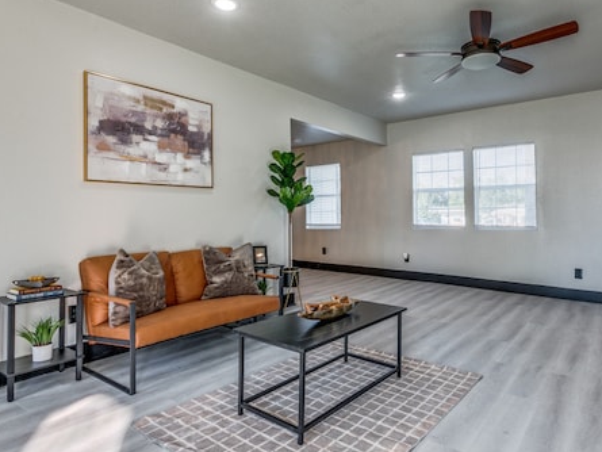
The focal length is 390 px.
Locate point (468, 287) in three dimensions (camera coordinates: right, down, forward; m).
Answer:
(2.62, 0.96, 5.89)

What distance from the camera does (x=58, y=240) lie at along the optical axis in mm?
3279

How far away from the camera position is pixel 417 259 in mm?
6555

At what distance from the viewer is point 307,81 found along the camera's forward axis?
15.7ft

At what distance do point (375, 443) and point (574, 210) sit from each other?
15.0 feet

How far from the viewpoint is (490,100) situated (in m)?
5.23

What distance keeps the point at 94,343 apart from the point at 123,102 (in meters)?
1.96

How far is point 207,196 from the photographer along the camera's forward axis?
13.9 feet

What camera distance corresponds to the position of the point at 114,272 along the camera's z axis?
3.13 m

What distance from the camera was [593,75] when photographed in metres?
4.11

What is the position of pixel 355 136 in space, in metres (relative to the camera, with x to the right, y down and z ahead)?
(0.89, -1.44, 6.17)

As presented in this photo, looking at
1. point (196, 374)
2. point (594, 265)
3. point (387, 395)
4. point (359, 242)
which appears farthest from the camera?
point (359, 242)

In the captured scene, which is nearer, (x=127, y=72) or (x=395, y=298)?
(x=127, y=72)

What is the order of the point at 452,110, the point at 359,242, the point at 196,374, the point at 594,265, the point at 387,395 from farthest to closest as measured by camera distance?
the point at 359,242 → the point at 452,110 → the point at 594,265 → the point at 196,374 → the point at 387,395

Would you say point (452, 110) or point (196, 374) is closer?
point (196, 374)

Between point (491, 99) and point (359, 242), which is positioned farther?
point (359, 242)

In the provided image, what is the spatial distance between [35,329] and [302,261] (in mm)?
5760

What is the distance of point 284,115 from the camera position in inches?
197

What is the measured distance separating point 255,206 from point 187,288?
53.6 inches

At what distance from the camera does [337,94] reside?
5234 mm

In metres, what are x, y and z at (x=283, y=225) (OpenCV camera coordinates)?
(-0.19, -0.02, 5.06)

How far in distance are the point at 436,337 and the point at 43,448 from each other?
2.93 metres

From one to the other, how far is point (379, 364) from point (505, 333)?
5.17 feet
